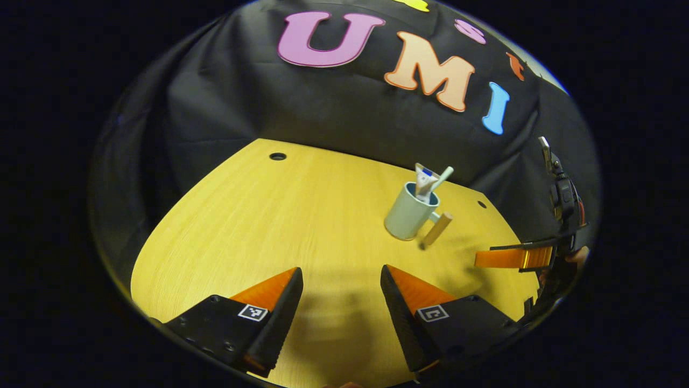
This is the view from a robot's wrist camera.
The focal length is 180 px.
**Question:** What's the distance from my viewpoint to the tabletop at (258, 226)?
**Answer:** 0.263 m.

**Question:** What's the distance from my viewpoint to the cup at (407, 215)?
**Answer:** 0.284 m.

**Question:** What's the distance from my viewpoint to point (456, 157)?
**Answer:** 0.539 m.

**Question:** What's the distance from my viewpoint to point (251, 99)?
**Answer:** 0.374 m.

